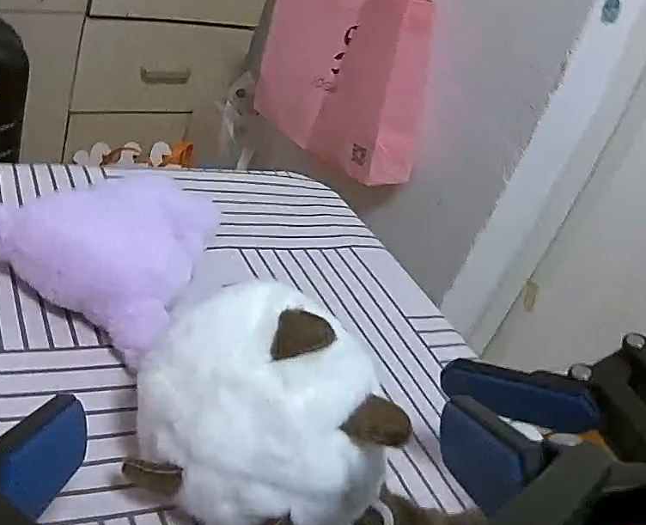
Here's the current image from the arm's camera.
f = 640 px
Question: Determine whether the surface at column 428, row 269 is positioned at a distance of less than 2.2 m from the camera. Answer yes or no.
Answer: yes

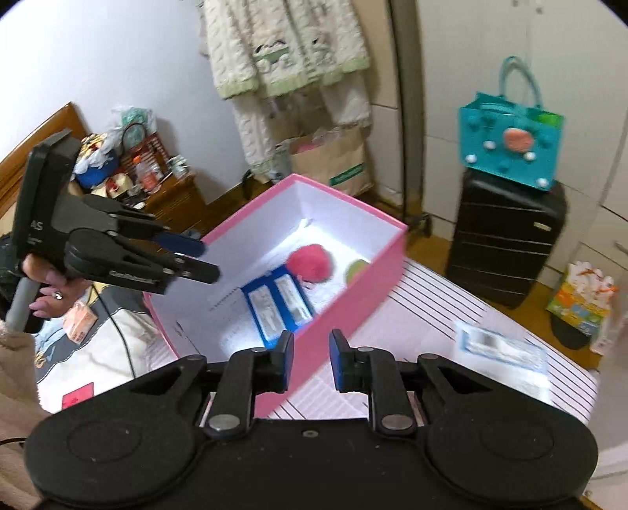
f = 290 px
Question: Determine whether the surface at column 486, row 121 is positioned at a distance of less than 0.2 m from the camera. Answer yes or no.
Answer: no

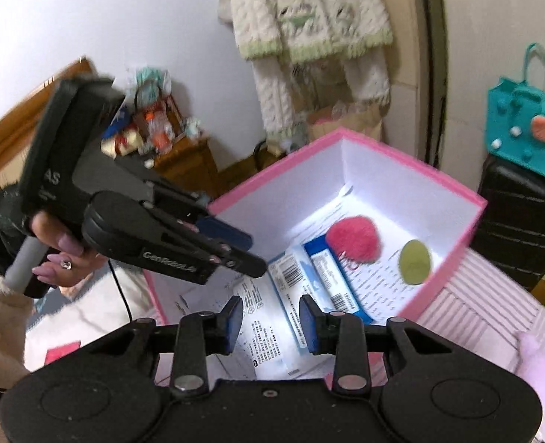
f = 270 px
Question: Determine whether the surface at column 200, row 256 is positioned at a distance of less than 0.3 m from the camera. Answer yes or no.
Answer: yes

